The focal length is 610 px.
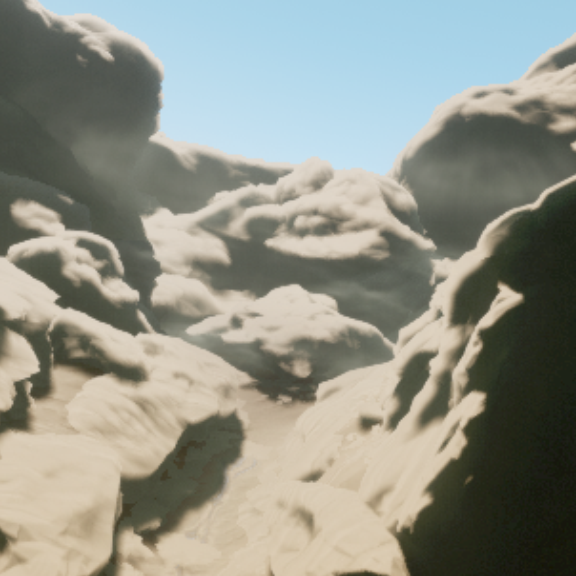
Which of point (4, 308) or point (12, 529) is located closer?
point (12, 529)

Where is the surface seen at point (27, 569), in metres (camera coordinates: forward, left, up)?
(19.02, 7.78, -8.66)

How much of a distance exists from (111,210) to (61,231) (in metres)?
17.6

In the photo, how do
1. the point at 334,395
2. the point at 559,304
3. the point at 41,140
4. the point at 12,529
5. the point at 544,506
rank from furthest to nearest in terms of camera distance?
the point at 41,140 > the point at 334,395 > the point at 12,529 > the point at 559,304 > the point at 544,506

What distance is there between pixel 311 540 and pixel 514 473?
887 cm

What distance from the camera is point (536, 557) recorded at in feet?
51.2

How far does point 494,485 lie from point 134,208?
195 ft

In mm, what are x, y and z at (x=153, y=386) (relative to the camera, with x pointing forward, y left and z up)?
(34928, 7257, -5674)

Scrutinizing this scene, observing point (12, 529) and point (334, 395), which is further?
point (334, 395)

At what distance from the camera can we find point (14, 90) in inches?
2559

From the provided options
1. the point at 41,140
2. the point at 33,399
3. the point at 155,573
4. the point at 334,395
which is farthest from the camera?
the point at 41,140

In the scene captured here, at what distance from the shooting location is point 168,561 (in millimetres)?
26360

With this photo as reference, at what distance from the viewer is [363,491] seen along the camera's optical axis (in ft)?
74.0

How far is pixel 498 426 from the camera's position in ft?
57.0

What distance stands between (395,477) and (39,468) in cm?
1321

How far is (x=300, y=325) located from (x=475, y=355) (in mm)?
38082

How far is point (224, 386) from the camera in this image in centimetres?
4121

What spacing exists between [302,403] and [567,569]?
34755 millimetres

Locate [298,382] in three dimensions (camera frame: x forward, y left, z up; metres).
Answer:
(51.47, -1.16, -8.22)

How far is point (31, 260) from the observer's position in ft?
136

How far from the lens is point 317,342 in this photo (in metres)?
54.4

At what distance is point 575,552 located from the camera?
574 inches

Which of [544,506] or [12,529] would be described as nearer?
[544,506]
